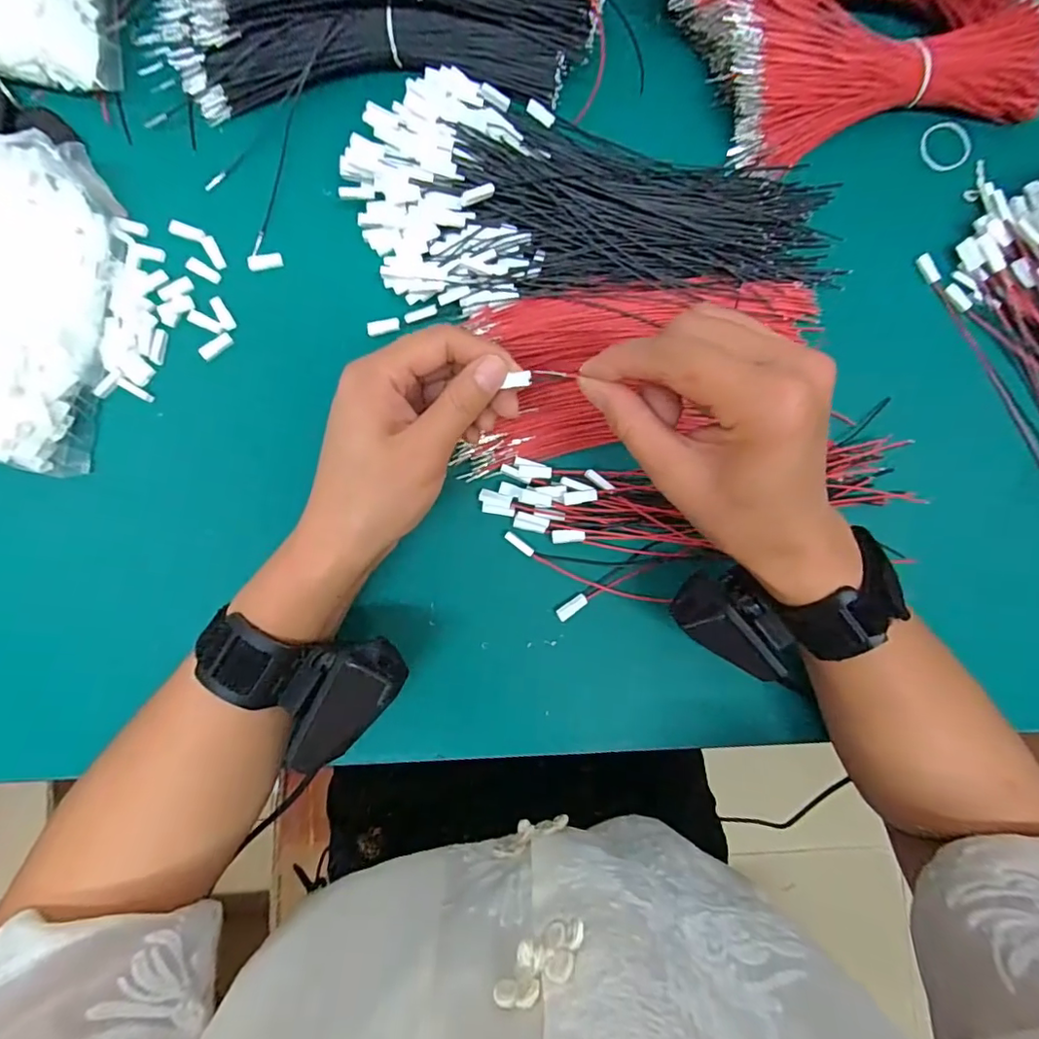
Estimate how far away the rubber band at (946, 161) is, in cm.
37.4
